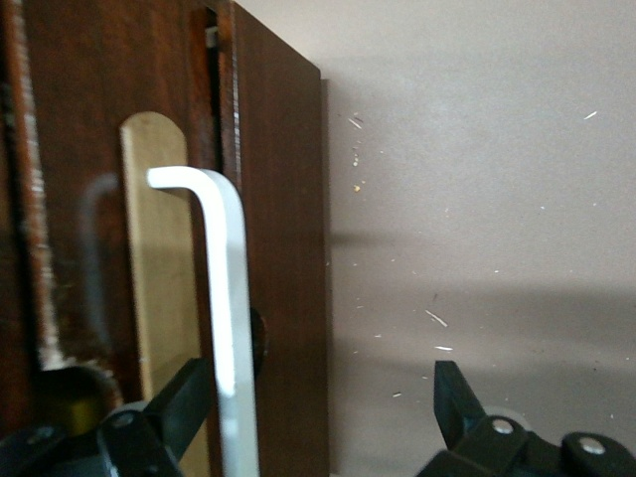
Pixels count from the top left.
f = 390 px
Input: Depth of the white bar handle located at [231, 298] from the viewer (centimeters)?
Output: About 13.9 centimeters
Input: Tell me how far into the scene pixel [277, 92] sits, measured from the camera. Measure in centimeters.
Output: About 21.0 centimeters
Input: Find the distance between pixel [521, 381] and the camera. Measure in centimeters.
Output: About 24.4 centimeters
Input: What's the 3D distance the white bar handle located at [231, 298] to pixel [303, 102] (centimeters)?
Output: About 14.9 centimeters
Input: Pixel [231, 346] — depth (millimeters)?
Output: About 140 millimeters
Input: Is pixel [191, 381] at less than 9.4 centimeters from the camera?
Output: No
